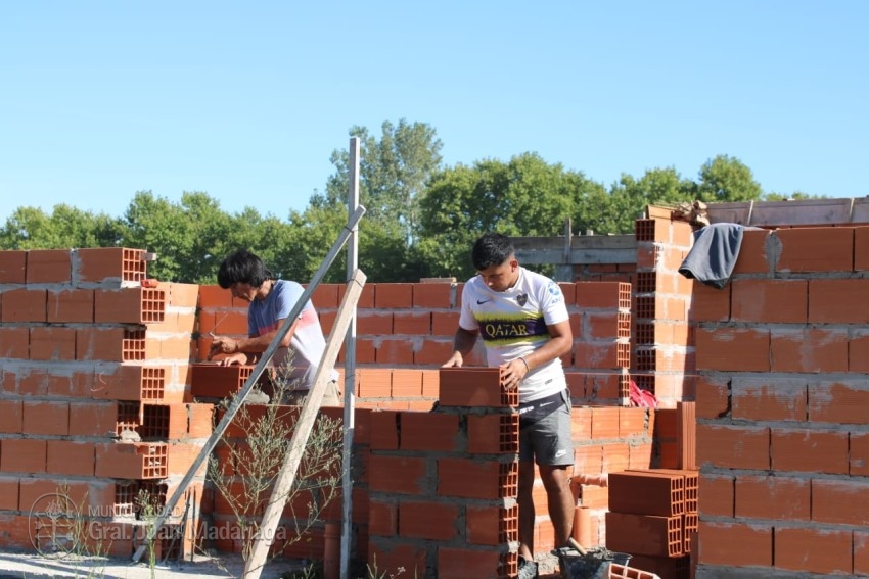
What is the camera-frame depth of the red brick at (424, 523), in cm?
581.6
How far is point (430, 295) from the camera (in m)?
10.094
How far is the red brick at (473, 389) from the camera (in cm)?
563.7
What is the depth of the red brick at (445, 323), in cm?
1004.7
